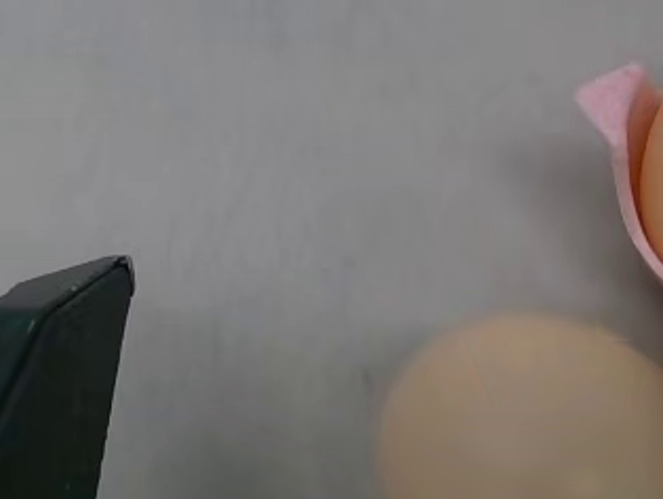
The spot at column 55, row 453 is less than 4.8cm from camera, true? Reply YES or NO.
Answer: NO
For this image, determine the depth of the spot at column 129, row 175. A rough figure will do.
Answer: 14cm
the spot at column 245, row 369 vs the spot at column 527, row 472, which is further away
Answer: the spot at column 245, row 369
